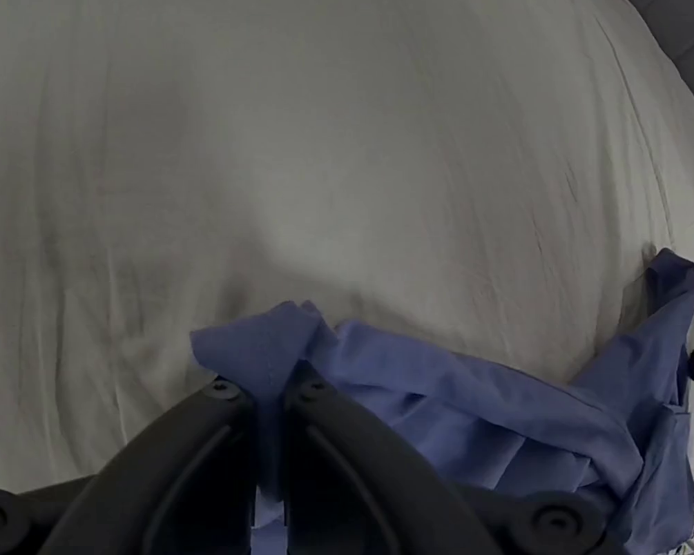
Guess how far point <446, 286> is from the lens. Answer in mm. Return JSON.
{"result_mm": 223}

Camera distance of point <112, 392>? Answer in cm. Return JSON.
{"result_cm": 14.1}

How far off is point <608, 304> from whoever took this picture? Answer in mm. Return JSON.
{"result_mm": 303}

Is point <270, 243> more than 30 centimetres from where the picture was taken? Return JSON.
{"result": false}

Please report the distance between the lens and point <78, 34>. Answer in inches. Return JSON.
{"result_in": 6.0}

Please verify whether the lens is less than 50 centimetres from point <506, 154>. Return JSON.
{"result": true}

